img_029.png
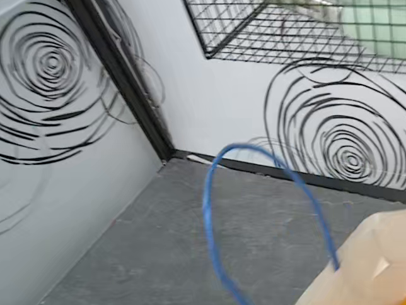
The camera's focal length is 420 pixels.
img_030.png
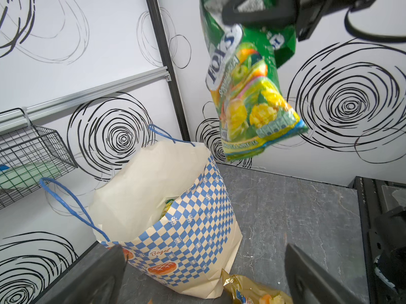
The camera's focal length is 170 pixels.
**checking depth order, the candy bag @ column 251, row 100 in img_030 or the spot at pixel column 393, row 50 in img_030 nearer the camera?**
candy bag @ column 251, row 100 in img_030

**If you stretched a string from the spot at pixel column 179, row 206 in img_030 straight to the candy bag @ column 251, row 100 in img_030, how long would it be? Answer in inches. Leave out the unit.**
7.7

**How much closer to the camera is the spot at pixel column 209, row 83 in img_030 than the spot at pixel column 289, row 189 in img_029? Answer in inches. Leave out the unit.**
17.5

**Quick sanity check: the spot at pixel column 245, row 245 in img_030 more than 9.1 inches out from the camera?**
yes

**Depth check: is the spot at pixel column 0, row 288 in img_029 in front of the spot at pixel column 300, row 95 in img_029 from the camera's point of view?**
no

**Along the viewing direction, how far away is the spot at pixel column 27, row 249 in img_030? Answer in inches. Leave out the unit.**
18.8

